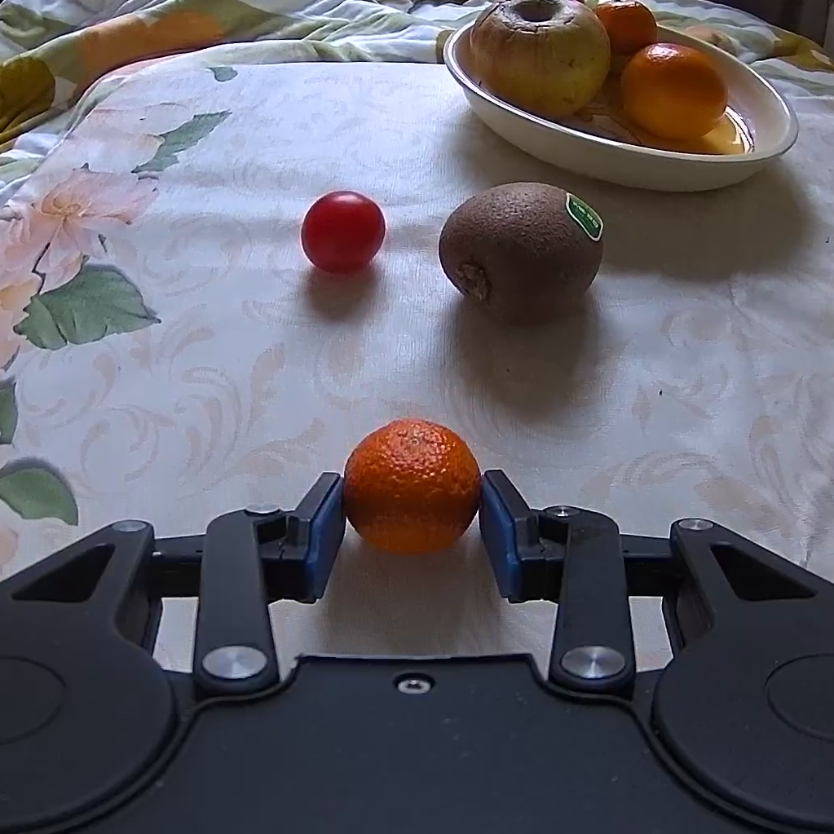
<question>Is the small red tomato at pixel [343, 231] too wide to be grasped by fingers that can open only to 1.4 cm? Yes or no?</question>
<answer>Yes</answer>
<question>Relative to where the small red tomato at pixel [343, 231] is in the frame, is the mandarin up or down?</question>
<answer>Down</answer>
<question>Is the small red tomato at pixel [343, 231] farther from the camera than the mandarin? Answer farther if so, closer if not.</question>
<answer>Farther</answer>
